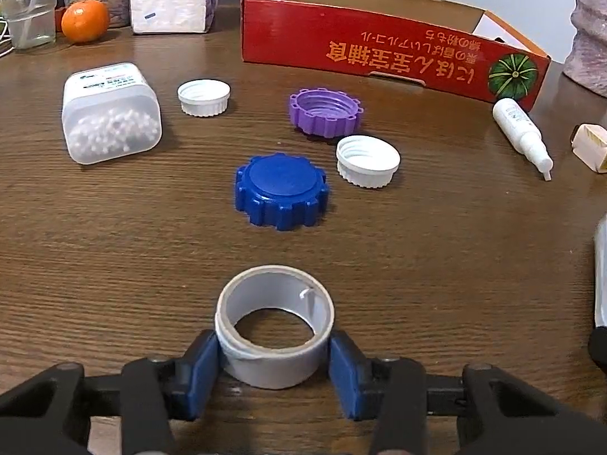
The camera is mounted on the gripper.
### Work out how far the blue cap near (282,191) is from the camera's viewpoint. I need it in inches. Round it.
Approximately 9 inches.

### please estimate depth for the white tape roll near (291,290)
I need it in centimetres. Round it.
Approximately 17 centimetres.

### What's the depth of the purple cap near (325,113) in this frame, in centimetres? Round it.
Approximately 30 centimetres.

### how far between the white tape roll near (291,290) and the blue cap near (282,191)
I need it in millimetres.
Approximately 72 millimetres.

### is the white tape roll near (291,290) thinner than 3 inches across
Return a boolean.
True

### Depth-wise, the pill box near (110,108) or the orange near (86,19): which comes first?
The pill box.

